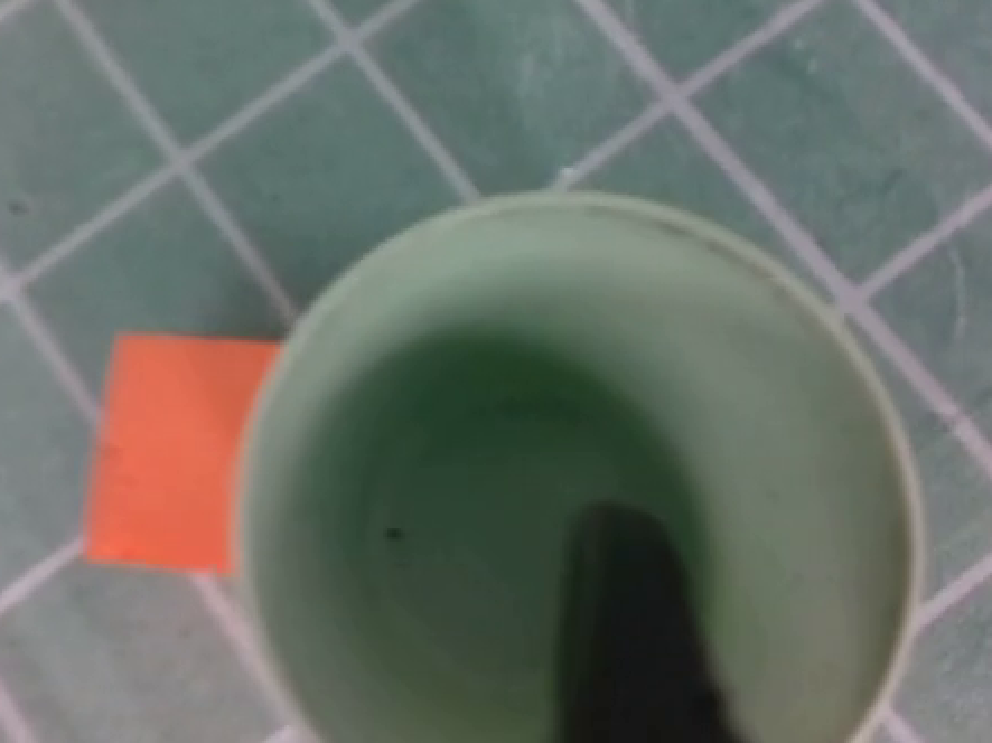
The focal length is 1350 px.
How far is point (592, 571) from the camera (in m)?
0.098
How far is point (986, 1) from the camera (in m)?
0.265
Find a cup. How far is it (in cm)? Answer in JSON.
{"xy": [574, 466], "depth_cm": 24.4}
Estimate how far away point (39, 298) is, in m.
0.261
